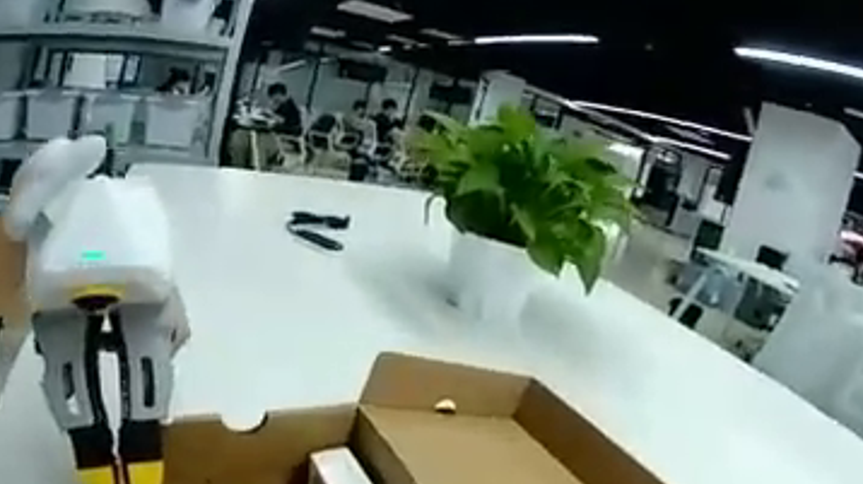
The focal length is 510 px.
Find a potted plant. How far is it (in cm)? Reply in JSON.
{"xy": [536, 196], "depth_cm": 70.1}
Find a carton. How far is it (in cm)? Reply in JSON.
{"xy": [502, 458], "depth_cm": 33.3}
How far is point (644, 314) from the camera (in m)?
1.10
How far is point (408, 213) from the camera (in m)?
1.50
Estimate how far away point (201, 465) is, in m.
0.27
